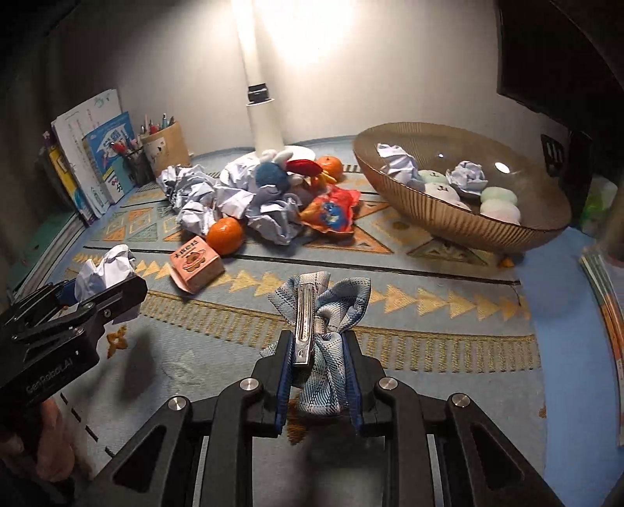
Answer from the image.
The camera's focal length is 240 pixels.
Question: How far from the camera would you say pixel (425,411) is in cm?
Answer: 6.5

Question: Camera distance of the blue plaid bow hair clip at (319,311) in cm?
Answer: 12.7

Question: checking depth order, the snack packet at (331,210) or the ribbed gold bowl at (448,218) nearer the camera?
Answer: ribbed gold bowl

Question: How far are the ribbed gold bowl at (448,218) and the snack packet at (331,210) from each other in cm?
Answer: 11.3

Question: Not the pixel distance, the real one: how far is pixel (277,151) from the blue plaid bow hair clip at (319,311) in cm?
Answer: 34.1

